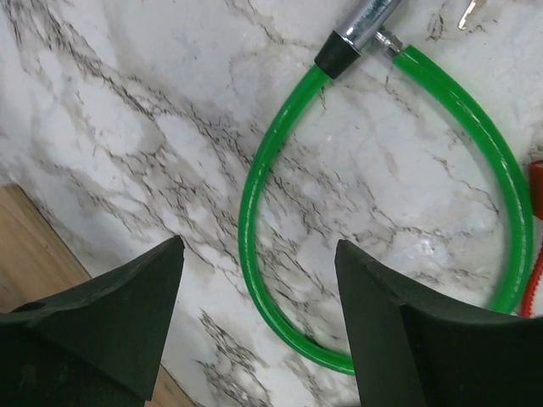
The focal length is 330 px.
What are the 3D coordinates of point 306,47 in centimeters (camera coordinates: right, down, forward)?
(2.0, -9.8, 20.3)

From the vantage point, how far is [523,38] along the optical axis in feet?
0.566

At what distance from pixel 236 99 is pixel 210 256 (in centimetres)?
12.3

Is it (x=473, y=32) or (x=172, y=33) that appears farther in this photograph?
(x=172, y=33)

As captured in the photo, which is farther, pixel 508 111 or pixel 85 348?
pixel 508 111

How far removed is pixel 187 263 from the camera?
276mm

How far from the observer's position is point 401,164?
0.207 meters

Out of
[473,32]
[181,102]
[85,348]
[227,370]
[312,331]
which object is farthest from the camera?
[227,370]

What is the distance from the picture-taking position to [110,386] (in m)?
0.085

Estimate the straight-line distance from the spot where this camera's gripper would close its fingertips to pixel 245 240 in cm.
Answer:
9.7

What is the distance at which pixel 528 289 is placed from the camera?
201 millimetres

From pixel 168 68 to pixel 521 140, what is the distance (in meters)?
0.226

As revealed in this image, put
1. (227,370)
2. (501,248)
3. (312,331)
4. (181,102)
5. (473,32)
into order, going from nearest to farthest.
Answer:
(473,32) → (501,248) → (181,102) → (312,331) → (227,370)

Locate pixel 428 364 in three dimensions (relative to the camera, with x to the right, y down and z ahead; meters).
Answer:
(0.030, 0.030, 0.064)

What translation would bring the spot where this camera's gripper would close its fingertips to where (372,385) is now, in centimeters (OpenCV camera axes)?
(3.6, 3.5, -5.0)

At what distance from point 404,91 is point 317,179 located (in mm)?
74

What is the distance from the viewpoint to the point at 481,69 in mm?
181

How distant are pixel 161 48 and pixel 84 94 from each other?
78 millimetres

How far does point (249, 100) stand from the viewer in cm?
22.2

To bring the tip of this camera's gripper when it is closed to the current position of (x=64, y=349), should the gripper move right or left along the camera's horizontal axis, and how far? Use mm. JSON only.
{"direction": "left", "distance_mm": 36}

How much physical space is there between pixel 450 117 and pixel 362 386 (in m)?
0.157

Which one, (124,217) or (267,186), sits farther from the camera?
(124,217)

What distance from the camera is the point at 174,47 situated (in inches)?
8.89

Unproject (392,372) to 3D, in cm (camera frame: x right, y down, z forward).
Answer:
(3.0, 4.1, 8.2)

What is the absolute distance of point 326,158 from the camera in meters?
0.219

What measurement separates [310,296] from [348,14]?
0.616 ft

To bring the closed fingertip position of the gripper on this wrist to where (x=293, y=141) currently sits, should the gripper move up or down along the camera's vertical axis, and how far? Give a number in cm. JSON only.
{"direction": "up", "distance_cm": 6.3}
